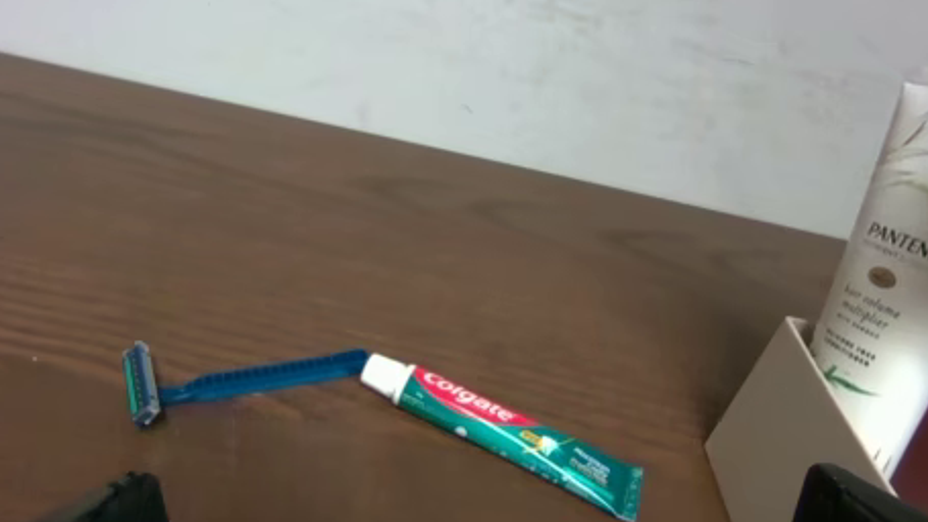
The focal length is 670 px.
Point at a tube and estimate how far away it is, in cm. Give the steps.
Location: (504, 431)
Opposite edges: (367, 362), (639, 498)
Apparent size = √((639 - 367)² + (498 - 362)²) = 304 px
Actual size ≈ 14.6 cm
Depth = focal length · actual size / apparent size = 670 · 14.6 / 304 = 32.2 cm
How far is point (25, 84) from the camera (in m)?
0.53
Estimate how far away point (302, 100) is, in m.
0.59
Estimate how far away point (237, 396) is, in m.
0.32
